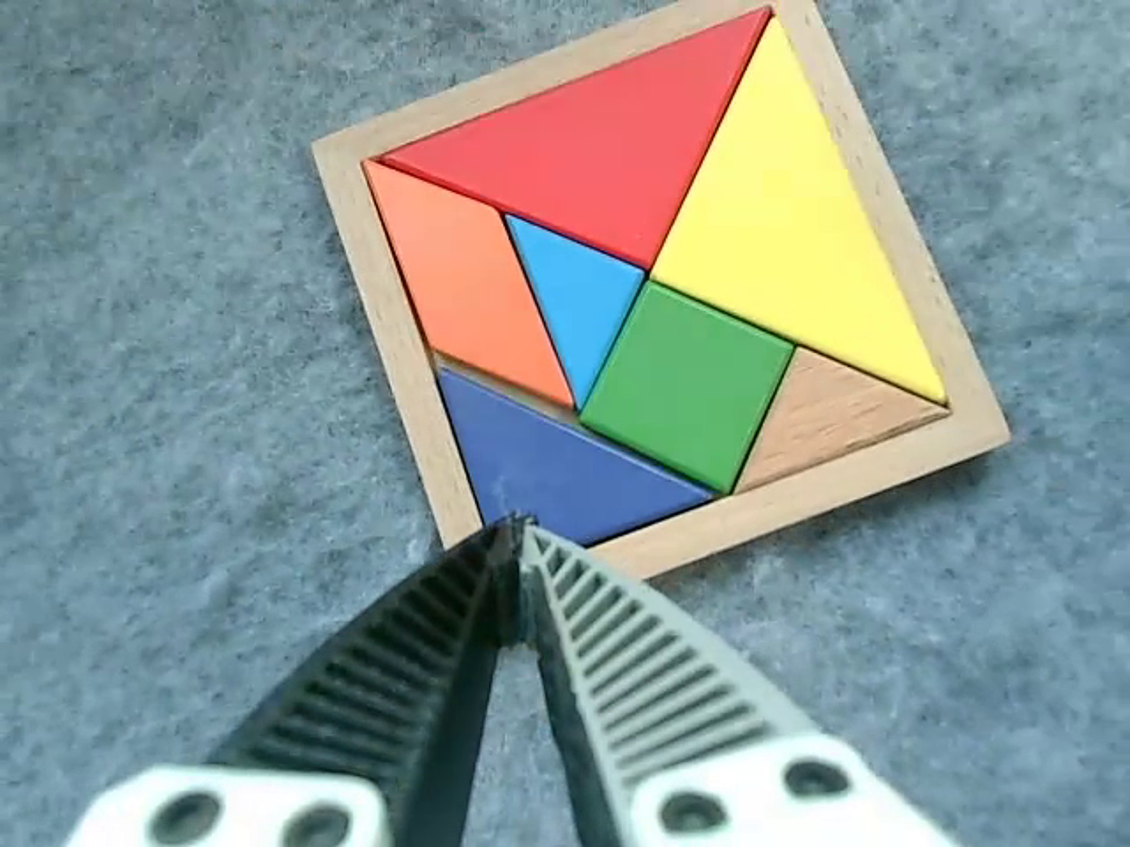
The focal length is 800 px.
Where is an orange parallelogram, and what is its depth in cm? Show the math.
Pixel: (468, 284)
Endpoints: (414, 307), (519, 265)
Span in pixels = sqrt((519 - 414)^2 + (307 - 265)^2) = 113 px
True span ≈ 2.5 cm
Distance from the camera = focal length * true span / span in pixels = 800 * 2.5 / 113 = 17.7 cm
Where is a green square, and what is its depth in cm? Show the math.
Pixel: (689, 378)
Endpoints: (610, 350), (761, 421)
Span in pixels = sqrt((761 - 610)^2 + (421 - 350)^2) = 167 px
True span ≈ 3.5 cm
Distance from the camera = focal length * true span / span in pixels = 800 * 3.5 / 167 = 16.8 cm
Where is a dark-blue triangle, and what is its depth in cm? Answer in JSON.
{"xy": [557, 466], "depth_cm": 17.3}
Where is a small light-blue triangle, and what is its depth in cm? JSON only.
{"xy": [583, 300], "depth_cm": 17.7}
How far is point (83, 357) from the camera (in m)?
0.195
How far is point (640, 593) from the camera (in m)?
0.107
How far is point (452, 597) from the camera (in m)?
0.109
